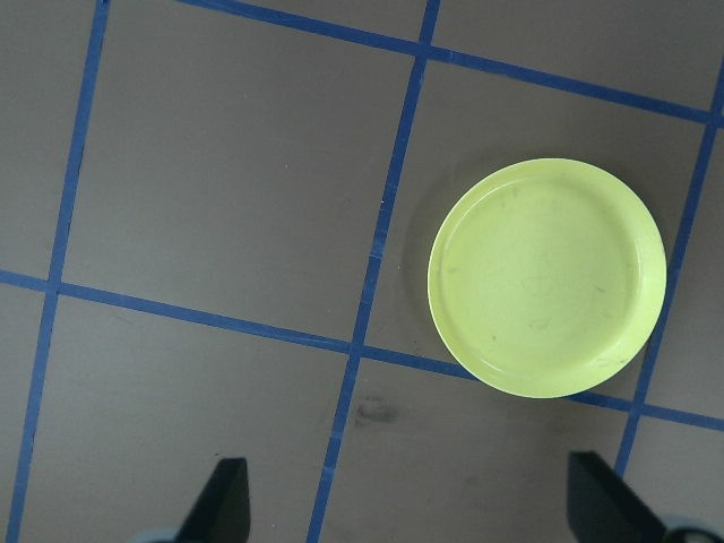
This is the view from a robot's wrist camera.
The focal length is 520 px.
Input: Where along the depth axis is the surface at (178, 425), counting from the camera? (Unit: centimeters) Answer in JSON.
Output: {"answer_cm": 42.3}
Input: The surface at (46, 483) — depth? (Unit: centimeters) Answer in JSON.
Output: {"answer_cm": 42.6}
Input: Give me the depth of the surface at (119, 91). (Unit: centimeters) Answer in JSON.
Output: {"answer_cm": 39.5}
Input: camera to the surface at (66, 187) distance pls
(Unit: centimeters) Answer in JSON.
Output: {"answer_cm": 40.2}
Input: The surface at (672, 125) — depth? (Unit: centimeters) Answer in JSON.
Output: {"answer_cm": 40.7}
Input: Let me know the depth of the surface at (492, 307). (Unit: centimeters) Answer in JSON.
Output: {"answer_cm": 41.4}
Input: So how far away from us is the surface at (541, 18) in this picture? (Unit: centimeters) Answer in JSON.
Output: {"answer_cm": 39.7}
